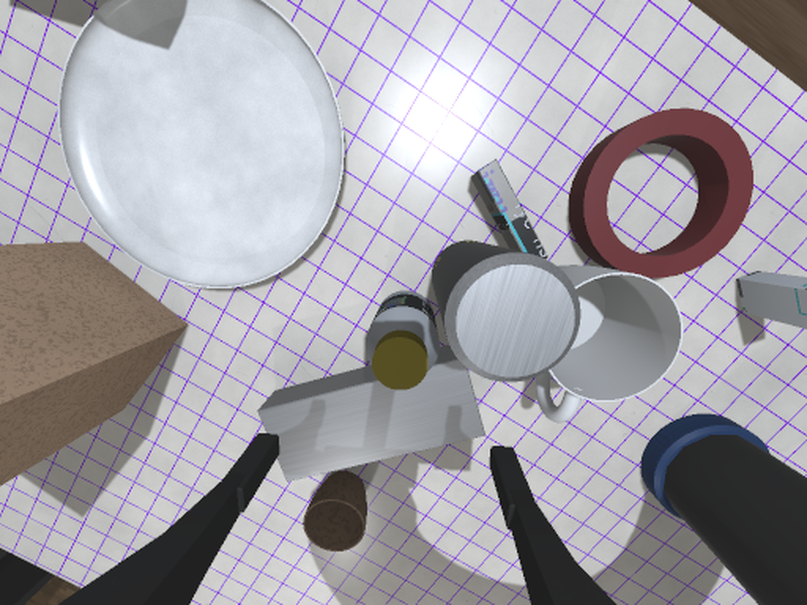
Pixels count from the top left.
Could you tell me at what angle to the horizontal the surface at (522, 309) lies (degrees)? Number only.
0
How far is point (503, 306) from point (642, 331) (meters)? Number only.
0.147
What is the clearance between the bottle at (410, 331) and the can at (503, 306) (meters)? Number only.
0.008
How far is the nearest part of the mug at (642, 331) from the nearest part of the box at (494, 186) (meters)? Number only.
0.010
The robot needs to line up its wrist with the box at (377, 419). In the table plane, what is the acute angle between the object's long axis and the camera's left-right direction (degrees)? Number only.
16
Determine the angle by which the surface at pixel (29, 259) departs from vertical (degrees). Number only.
0
